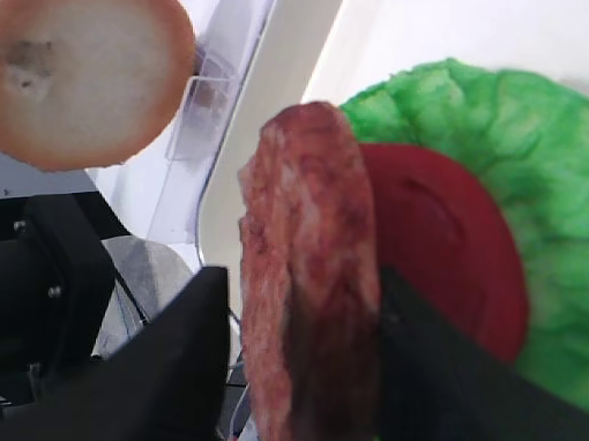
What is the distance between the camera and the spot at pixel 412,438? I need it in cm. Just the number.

8.3

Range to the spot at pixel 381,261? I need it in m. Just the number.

0.156

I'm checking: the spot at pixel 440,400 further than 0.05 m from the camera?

yes

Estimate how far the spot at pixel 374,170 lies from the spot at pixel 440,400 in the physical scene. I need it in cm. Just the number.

9.2

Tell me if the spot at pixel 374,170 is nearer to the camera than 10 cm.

no

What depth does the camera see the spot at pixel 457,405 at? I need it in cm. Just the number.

7.0

